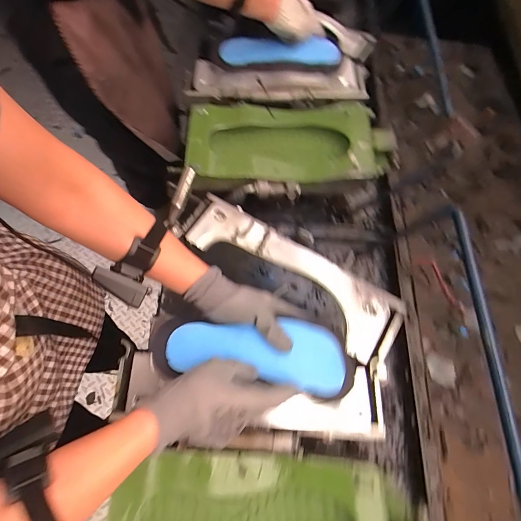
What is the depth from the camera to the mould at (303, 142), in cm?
58.9
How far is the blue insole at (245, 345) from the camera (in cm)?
42.1
